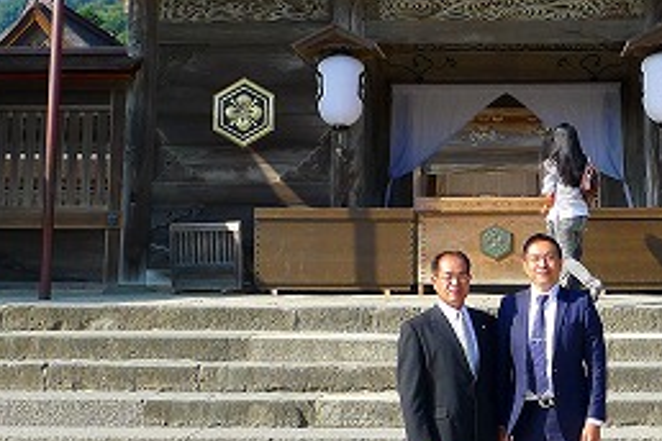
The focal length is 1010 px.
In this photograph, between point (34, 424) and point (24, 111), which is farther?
point (24, 111)

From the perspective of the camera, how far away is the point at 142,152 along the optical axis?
10449 millimetres

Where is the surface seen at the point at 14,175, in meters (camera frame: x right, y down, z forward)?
(-3.15, -0.48, 10.85)

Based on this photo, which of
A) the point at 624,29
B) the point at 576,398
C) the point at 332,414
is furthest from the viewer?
the point at 624,29

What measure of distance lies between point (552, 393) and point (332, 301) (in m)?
3.85

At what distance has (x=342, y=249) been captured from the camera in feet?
28.6

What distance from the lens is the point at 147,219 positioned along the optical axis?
34.3 ft

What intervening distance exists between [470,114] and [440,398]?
7115 millimetres

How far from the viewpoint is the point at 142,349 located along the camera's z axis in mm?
6996

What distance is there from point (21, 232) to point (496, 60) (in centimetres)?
514

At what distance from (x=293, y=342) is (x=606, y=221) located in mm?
2954

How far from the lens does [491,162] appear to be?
16.8 metres

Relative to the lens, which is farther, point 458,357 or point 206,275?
point 206,275

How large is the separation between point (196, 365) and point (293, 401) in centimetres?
79

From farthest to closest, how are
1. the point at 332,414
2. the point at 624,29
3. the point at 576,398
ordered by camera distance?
the point at 624,29 > the point at 332,414 > the point at 576,398

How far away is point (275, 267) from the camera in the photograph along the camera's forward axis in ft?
29.0

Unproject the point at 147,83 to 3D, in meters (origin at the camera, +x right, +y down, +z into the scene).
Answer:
(-1.81, -1.39, 10.50)

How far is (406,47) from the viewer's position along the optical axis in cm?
1021

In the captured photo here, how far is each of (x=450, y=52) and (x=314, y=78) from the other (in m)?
1.43

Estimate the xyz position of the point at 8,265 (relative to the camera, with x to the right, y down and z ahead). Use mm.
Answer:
(-3158, 427, 10777)

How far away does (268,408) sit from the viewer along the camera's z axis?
6.24m

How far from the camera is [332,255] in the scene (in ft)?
28.7
